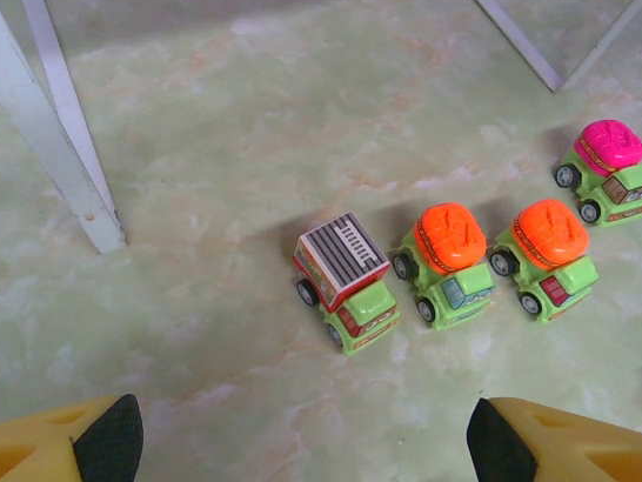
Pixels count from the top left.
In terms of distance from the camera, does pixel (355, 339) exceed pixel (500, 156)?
no
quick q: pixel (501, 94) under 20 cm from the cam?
no
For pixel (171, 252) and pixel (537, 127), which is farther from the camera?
It's pixel (537, 127).
